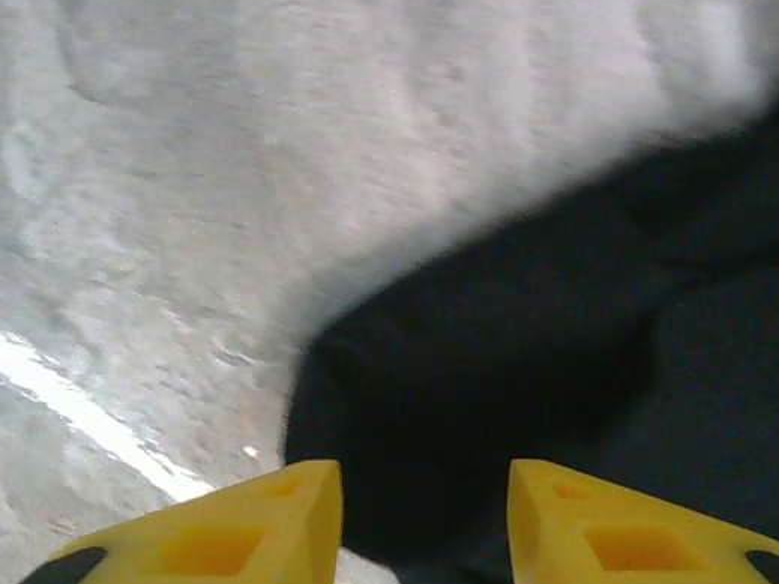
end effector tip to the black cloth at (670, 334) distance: 10.3 cm
